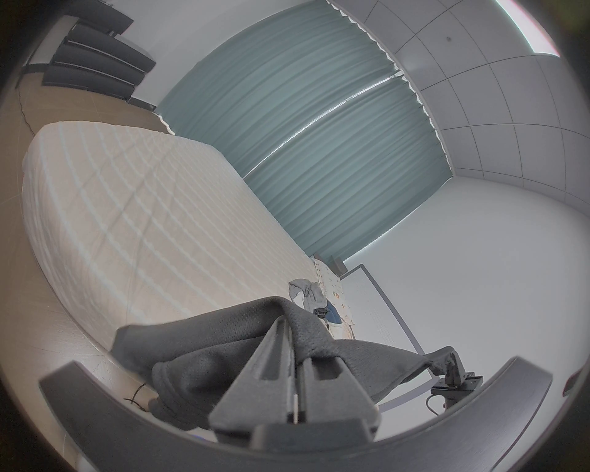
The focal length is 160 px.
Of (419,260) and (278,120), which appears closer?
(419,260)

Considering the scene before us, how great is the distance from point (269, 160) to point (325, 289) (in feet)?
4.863

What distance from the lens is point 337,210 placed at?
76.26 inches

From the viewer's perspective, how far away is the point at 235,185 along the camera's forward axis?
3.940 feet

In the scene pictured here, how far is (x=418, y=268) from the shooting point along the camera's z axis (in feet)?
4.225

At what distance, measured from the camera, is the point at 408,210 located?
194.1 cm

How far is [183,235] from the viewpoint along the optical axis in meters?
0.454

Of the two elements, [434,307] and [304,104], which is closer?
[434,307]

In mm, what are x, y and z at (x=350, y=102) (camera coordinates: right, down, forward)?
(644, -1542, 1453)

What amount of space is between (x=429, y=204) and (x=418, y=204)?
0.171 meters

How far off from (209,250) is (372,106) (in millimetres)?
2229

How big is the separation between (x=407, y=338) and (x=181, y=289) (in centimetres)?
138.6

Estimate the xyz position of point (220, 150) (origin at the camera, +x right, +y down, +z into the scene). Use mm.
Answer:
(-859, -995, 1620)

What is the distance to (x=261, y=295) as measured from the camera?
62.6 cm

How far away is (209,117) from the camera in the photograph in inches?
57.53

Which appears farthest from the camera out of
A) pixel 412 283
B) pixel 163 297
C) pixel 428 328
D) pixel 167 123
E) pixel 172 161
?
pixel 167 123

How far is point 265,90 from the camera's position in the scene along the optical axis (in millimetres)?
1383

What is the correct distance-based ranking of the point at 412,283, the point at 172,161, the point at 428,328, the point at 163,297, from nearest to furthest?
the point at 163,297
the point at 172,161
the point at 428,328
the point at 412,283

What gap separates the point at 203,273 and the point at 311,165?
1.656 meters

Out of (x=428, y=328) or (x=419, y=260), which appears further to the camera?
(x=419, y=260)

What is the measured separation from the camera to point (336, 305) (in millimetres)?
1257

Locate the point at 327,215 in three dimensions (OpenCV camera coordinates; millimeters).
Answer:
(410, -254, 1959)

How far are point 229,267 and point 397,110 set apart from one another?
2.458m
